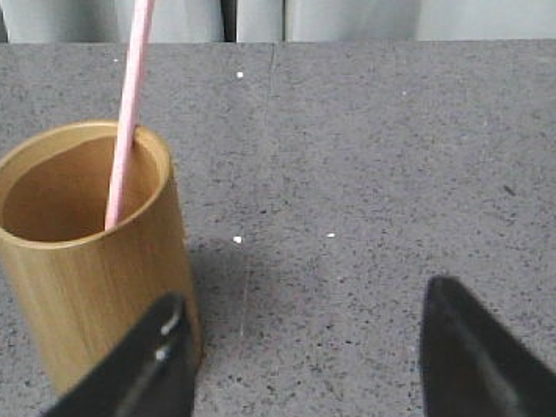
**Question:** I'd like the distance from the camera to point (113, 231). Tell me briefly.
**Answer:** Point (113, 231) sits about 30.8 centimeters away.

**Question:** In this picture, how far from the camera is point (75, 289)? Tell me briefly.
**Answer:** Close to 32.0 centimeters.

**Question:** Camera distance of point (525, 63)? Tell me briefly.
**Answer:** 61.4 centimeters, roughly.

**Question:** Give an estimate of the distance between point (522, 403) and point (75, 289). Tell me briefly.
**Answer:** Somewhere around 26.2 centimeters.

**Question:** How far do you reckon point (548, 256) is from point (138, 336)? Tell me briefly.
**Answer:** Approximately 40.7 centimeters.

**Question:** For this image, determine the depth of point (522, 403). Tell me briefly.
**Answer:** 8.0 centimeters or so.

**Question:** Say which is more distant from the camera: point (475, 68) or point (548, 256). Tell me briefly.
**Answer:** Point (475, 68) is further.

